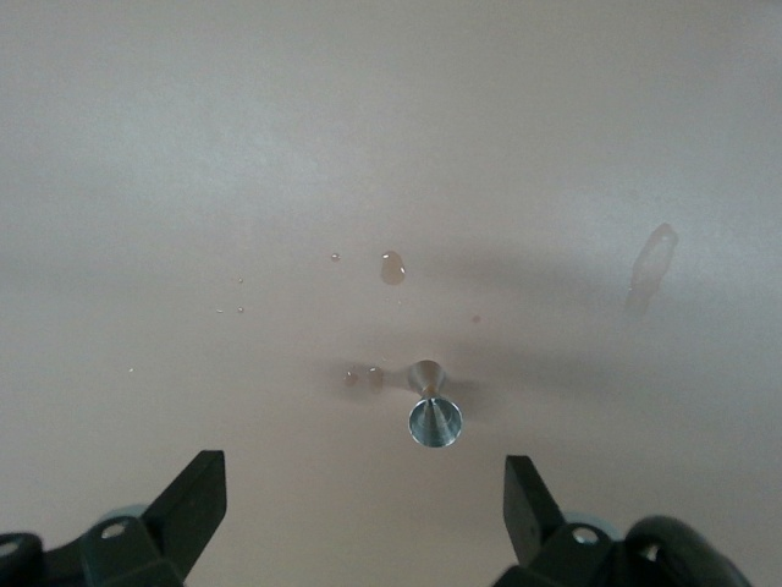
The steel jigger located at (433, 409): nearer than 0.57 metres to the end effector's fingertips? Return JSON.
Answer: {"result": true}
